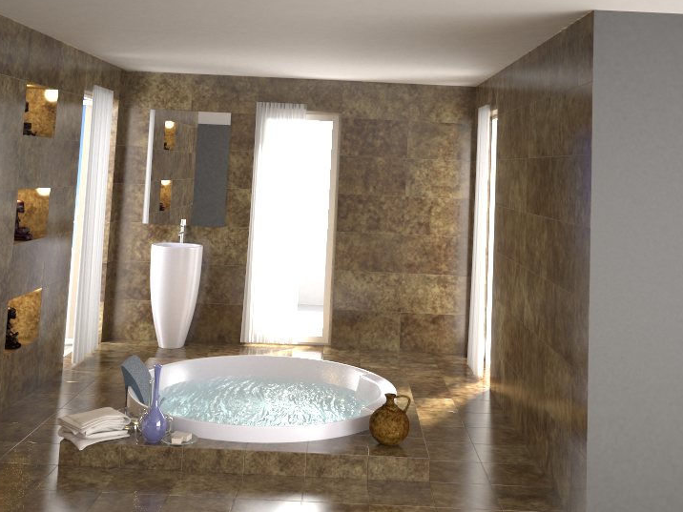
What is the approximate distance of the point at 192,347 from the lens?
7.75 m

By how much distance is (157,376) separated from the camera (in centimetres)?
480

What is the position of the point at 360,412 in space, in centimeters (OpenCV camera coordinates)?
(12, 100, 572)

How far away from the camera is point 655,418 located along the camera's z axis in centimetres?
410

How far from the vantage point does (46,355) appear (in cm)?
637

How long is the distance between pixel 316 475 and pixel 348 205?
3.47m

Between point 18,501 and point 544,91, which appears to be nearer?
point 18,501

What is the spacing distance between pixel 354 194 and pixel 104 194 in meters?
2.26

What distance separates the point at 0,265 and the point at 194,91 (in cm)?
297

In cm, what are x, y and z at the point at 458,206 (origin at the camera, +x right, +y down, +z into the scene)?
(110, -47, 782)

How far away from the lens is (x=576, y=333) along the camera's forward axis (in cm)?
427

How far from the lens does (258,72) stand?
7391 mm

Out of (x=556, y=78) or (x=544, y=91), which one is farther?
(x=544, y=91)

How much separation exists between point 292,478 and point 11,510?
4.56 feet

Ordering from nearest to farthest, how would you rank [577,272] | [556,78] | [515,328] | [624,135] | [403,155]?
[624,135] → [577,272] → [556,78] → [515,328] → [403,155]

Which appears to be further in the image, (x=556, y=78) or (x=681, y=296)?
(x=556, y=78)

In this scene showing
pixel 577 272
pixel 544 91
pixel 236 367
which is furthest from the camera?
pixel 236 367

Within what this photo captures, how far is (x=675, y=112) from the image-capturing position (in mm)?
3951

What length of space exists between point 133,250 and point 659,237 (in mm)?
5215

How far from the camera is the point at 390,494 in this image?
4585 mm

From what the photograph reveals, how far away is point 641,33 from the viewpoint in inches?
154

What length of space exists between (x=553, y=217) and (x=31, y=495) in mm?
3060

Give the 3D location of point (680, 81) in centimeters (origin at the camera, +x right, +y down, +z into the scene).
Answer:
(166, -84, 393)
